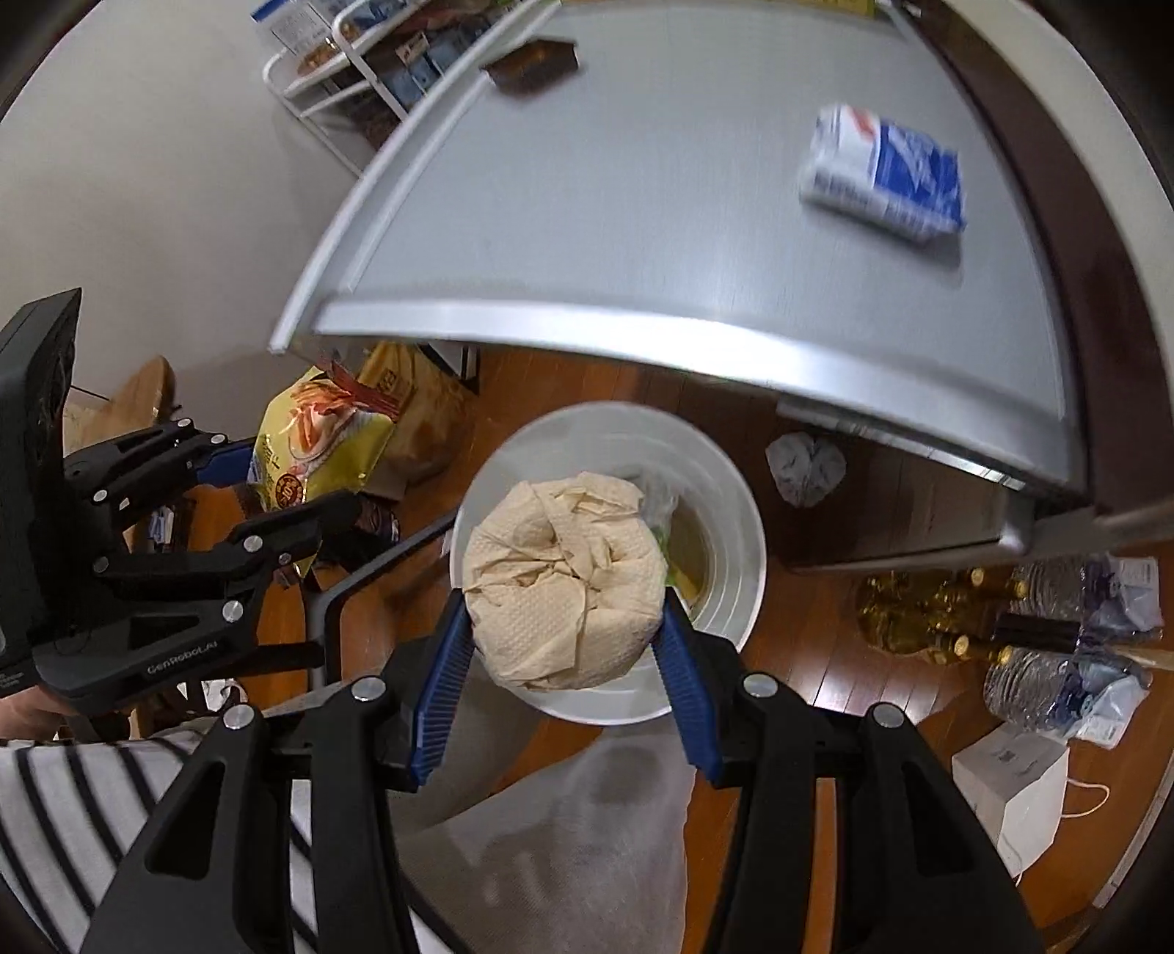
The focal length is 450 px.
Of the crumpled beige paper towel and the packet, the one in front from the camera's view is the crumpled beige paper towel.
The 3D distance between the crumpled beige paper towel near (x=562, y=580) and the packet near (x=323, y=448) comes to 4 inches.
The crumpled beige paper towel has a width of 2 inches.
